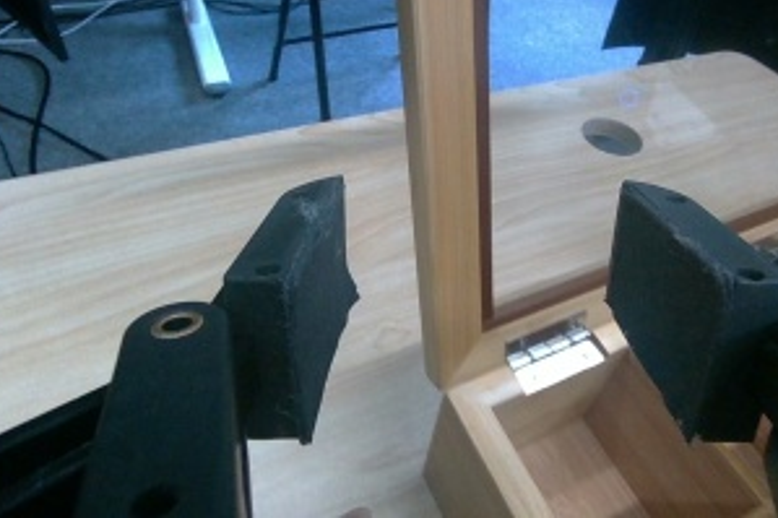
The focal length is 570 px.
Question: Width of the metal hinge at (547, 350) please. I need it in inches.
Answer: 0.7 in

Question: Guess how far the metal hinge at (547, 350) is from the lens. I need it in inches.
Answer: 8.6 in

